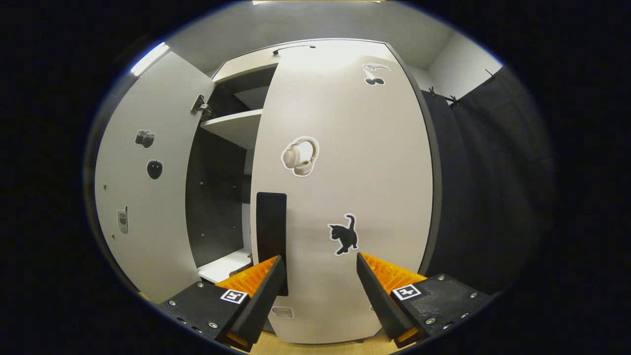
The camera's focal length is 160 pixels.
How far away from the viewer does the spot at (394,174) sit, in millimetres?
It's roughly 191 millimeters from the lens.
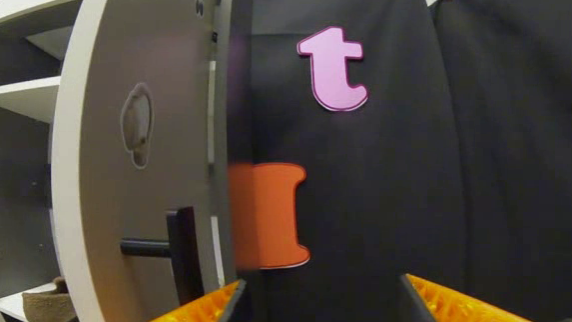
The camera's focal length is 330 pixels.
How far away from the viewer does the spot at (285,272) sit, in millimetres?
It's roughly 748 millimeters from the lens.
